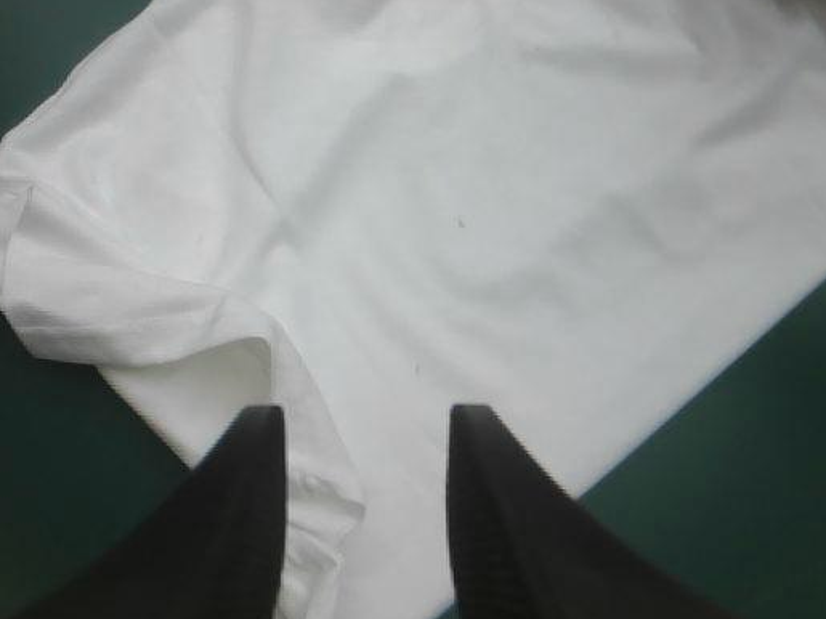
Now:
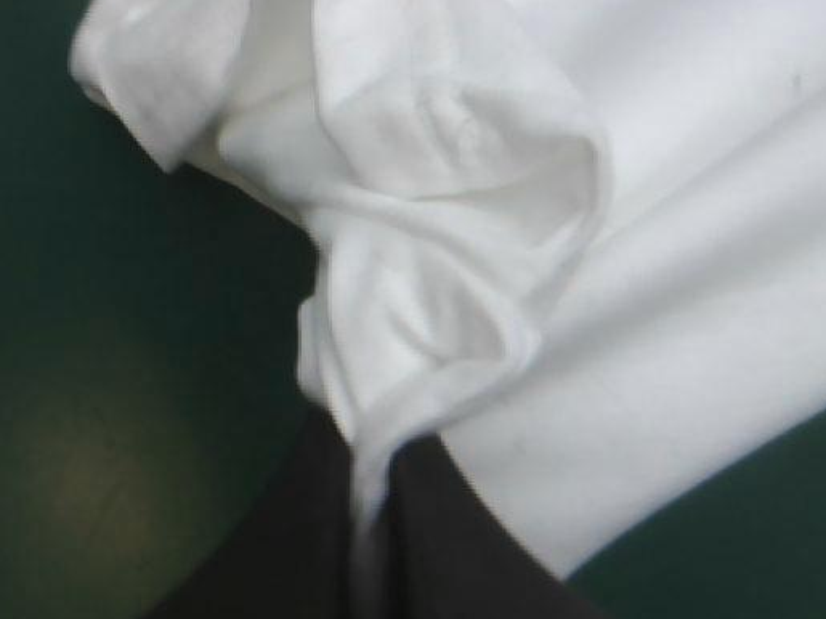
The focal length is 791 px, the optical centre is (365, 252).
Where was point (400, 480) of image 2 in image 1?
on the gripper
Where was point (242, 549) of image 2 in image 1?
on the gripper
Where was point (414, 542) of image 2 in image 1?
on the gripper
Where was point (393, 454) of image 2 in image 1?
on the gripper
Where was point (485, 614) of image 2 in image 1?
on the gripper
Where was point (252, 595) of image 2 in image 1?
on the gripper
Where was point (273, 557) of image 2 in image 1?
on the gripper
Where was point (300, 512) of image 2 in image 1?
on the gripper
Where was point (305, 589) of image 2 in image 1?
on the gripper
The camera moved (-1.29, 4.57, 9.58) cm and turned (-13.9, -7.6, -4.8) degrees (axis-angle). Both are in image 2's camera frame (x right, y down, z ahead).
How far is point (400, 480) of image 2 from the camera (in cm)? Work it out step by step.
Match in image 1: it moves with the camera, so can't triangulate
Depth ≈ 9.3 cm
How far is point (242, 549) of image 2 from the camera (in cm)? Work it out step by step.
Match in image 1: it moves with the camera, so can't triangulate
Depth ≈ 7.8 cm
